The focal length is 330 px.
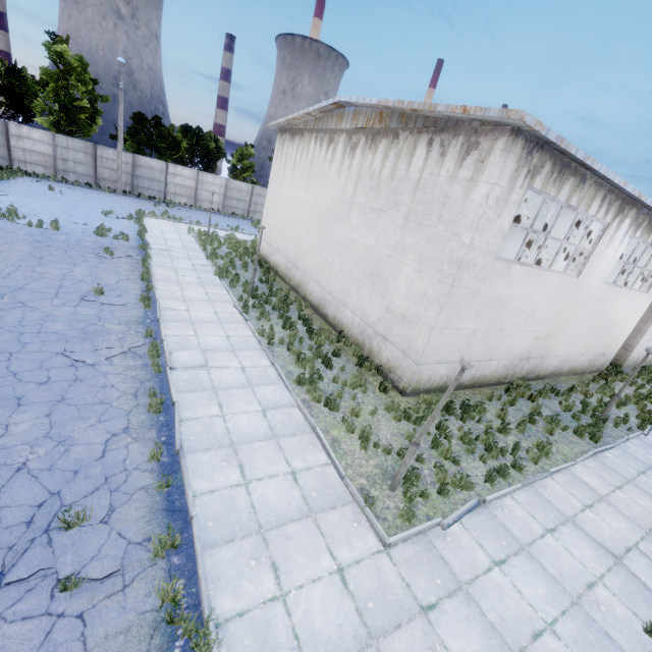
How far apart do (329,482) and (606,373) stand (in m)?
20.7

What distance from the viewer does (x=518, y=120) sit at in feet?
24.0

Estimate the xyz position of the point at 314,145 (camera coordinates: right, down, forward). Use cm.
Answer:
(-59, -903, 1628)

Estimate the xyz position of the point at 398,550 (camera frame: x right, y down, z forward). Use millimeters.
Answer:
(1320, 4070, 5906)

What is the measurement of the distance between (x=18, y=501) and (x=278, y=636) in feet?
14.4

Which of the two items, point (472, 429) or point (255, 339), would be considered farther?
point (255, 339)

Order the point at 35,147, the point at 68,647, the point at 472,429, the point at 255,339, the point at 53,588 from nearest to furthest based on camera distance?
the point at 68,647, the point at 53,588, the point at 472,429, the point at 255,339, the point at 35,147

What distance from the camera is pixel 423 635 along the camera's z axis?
4.82 m

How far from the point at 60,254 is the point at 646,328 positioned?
31.6 meters

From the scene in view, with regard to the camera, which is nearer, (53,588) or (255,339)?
(53,588)

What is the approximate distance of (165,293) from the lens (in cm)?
1327

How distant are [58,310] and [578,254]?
87.0ft

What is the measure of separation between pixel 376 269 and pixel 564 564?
929 centimetres

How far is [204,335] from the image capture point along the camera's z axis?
11.0 meters

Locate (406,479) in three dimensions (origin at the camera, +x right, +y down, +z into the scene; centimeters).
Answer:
(180, 340, 724)

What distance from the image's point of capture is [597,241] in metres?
12.1

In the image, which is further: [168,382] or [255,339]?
[255,339]

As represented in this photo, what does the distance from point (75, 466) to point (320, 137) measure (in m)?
15.9

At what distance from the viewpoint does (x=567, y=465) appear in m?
9.50

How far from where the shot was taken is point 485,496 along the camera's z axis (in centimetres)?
768

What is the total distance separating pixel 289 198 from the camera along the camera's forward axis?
18594 millimetres

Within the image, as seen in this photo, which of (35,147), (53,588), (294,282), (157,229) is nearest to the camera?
(53,588)

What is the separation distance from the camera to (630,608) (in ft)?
19.9
